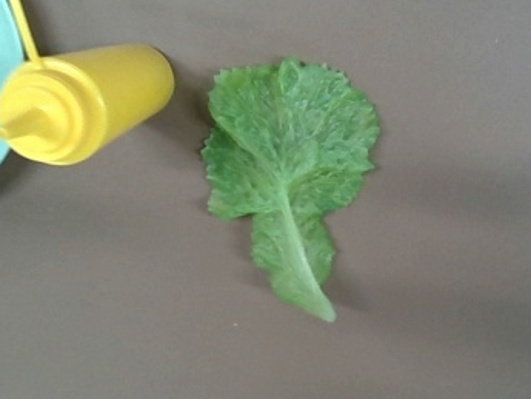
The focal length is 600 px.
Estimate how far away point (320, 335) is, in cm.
44.9
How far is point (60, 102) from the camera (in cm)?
24.5
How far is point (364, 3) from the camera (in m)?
0.376
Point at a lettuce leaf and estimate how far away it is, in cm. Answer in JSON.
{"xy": [288, 160], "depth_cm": 38.6}
